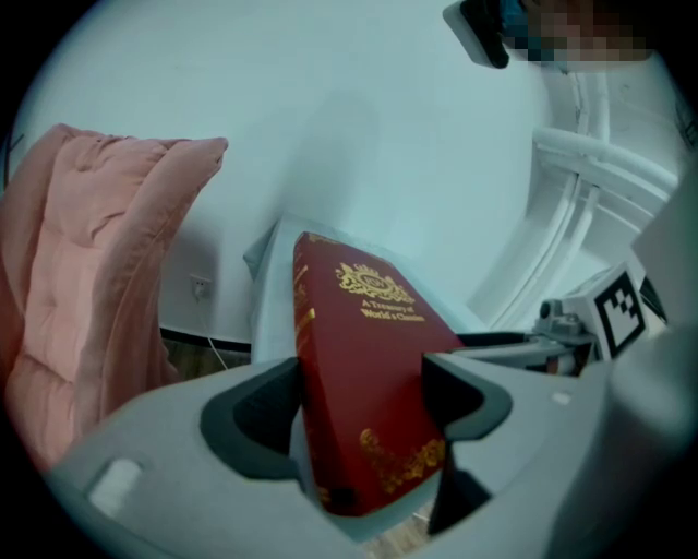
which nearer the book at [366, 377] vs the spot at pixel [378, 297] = the book at [366, 377]
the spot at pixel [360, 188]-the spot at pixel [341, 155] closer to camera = the spot at pixel [341, 155]
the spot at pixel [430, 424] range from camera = 75 millimeters
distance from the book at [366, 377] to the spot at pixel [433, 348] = 69 millimeters
